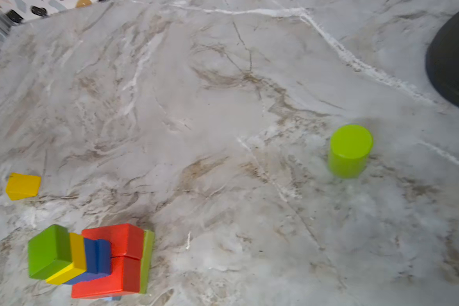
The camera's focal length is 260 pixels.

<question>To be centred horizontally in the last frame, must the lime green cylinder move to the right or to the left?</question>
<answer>left</answer>
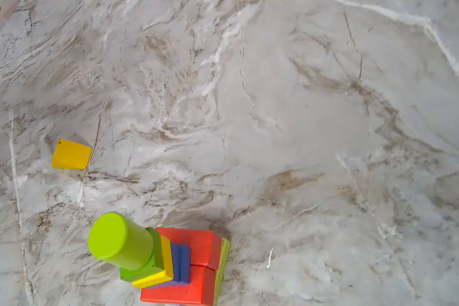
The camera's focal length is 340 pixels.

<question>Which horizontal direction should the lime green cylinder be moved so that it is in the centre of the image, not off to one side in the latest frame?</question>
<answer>right</answer>
